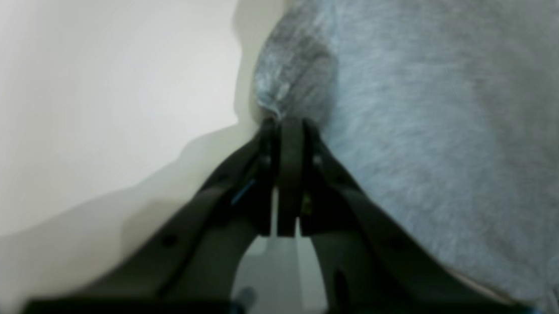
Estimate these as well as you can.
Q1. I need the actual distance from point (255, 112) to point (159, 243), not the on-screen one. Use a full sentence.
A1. The segment joining point (255, 112) and point (159, 243) has a length of 0.072 metres.

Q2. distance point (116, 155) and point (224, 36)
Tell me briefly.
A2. Straight-line distance, point (116, 155) to point (224, 36): 0.063 metres.

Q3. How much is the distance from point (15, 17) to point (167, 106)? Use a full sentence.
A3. Measured point to point, point (15, 17) and point (167, 106) are 0.049 metres apart.

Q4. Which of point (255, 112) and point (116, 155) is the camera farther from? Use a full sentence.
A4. From the camera's viewpoint, the farther of point (255, 112) and point (116, 155) is point (255, 112).

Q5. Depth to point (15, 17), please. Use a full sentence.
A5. Seen from the camera, point (15, 17) lies at a depth of 0.082 metres.

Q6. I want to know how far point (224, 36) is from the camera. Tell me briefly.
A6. The photo places point (224, 36) at a depth of 0.114 metres.

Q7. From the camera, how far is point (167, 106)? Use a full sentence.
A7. Relative to the camera, point (167, 106) sits at a depth of 0.107 metres.

